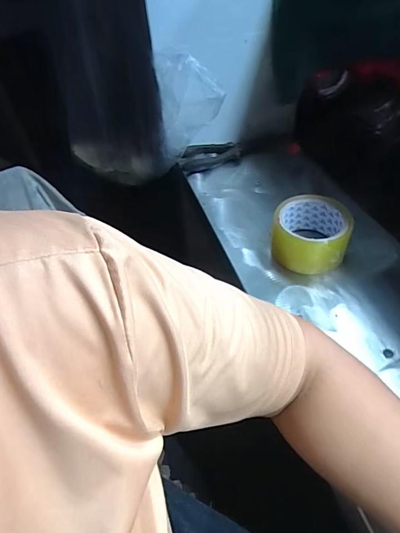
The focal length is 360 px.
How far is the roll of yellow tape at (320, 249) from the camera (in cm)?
48.4
